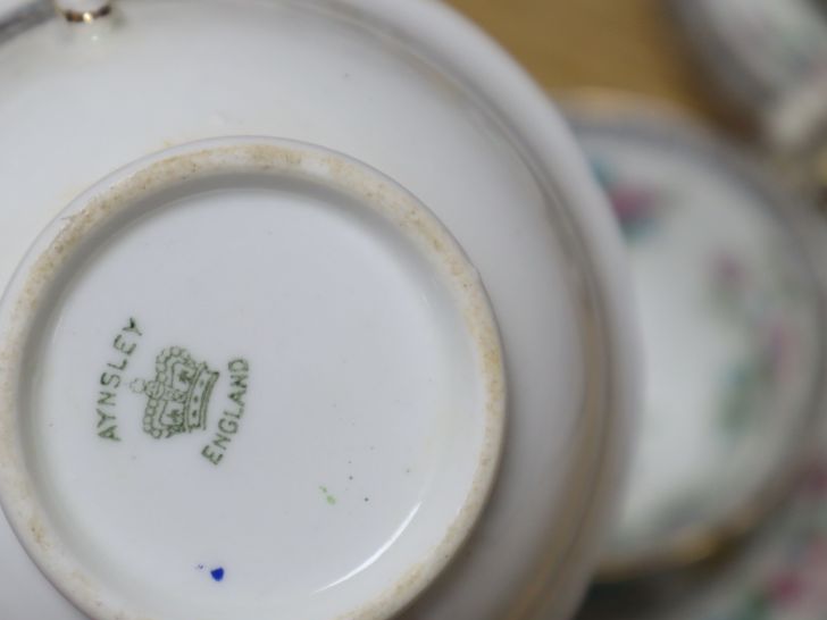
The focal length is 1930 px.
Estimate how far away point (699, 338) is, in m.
0.314
